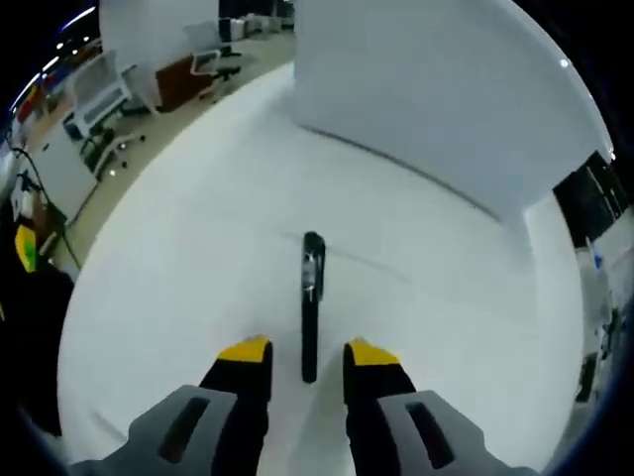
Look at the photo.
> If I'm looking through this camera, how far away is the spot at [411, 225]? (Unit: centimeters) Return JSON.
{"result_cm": 18.7}
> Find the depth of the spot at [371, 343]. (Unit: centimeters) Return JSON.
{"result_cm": 13.6}
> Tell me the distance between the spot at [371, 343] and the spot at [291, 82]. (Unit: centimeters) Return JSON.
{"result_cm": 42.5}
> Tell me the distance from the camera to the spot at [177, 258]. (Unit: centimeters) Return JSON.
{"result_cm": 14.6}
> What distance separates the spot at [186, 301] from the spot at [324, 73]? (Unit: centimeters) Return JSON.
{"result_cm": 23.4}
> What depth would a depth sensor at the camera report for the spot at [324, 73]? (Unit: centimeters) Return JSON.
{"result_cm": 15.3}
